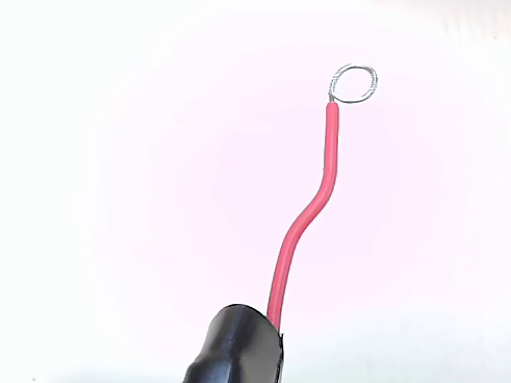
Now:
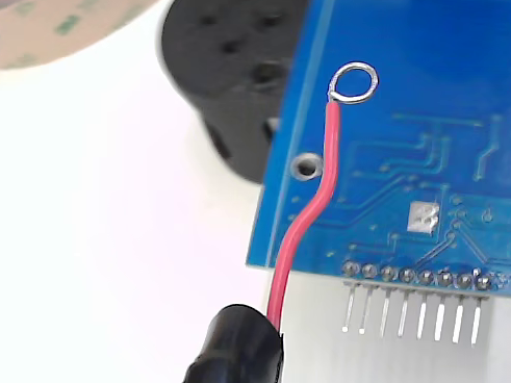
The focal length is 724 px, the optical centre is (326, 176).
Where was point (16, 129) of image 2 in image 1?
out of view
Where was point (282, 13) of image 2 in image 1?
out of view
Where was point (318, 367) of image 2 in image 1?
[430, 33]
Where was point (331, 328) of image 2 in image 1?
[433, 4]
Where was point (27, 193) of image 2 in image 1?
out of view
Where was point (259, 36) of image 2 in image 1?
out of view
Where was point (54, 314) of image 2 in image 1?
[143, 35]
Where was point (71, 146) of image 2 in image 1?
out of view
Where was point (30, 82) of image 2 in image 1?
out of view
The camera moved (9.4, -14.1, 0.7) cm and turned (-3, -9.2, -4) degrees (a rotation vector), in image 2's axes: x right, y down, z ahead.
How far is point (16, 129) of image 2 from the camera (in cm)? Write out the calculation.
Same point in image 1: out of view, so can't triangulate
Depth by eye ~ 33.7 cm
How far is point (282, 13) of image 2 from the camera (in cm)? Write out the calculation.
Same point in image 1: out of view, so can't triangulate
Depth by eye ~ 24.1 cm
